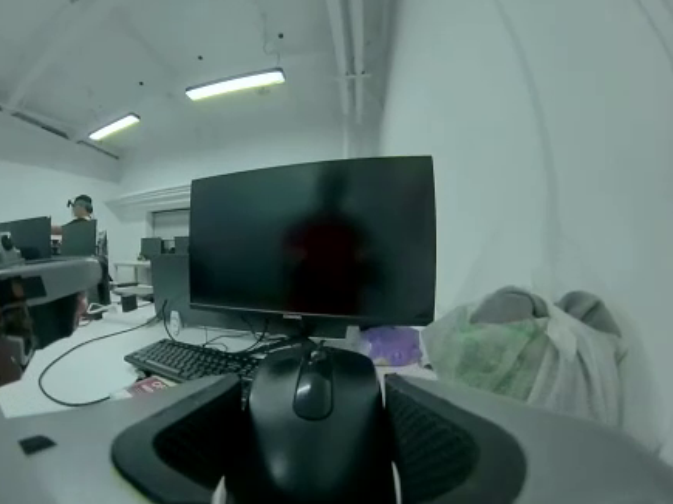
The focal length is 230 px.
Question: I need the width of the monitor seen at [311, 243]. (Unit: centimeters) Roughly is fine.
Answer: ~36 centimeters

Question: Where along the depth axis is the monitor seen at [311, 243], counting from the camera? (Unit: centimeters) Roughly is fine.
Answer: ~52 centimeters

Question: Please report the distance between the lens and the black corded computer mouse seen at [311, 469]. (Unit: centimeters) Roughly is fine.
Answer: ~6 centimeters

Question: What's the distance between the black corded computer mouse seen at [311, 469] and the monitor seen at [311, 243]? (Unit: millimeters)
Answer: ~471 millimeters

